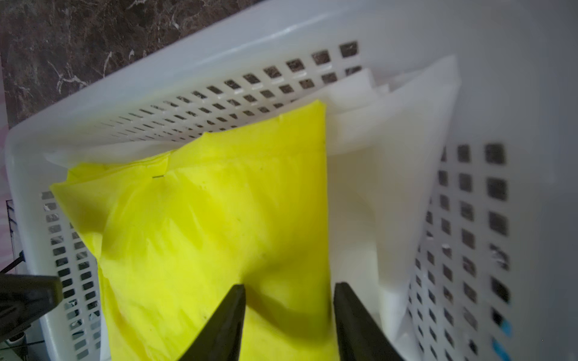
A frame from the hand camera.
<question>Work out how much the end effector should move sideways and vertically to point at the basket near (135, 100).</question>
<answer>left: 0.078 metres, then up: 0.076 metres</answer>
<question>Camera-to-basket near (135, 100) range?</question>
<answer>0.104 metres</answer>
